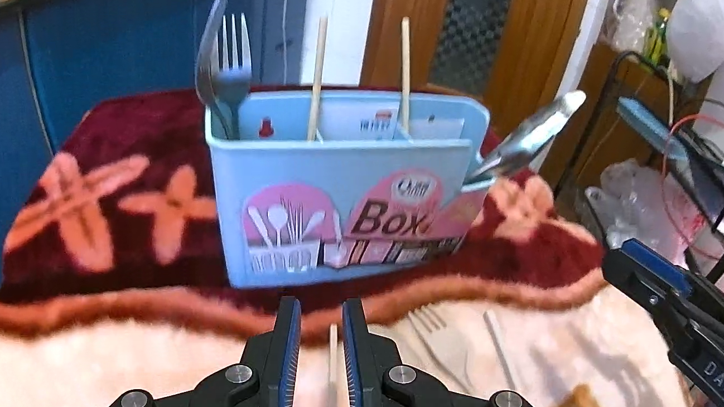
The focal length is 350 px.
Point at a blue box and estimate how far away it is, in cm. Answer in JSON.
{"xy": [364, 200], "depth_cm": 19.1}
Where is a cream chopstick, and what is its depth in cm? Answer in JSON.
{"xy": [311, 127], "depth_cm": 21.0}
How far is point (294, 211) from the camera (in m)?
0.184
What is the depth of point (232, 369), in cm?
7.7
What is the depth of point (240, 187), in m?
0.169
